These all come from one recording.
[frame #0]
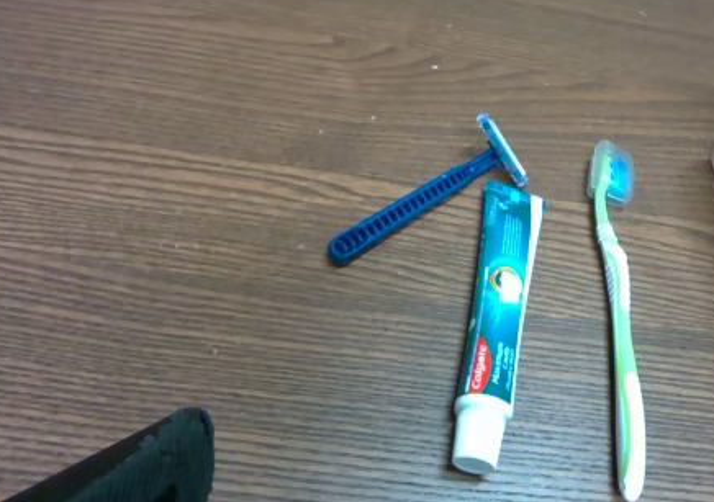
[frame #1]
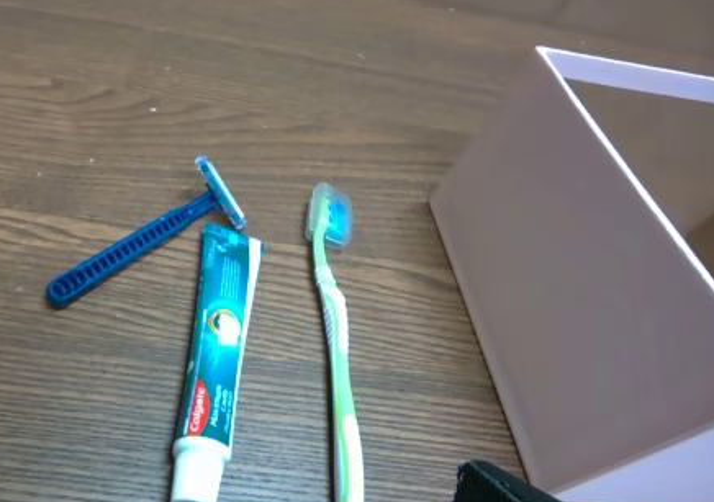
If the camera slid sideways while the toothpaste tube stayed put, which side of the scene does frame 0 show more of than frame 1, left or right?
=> left
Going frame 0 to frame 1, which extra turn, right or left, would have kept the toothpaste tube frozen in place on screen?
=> left
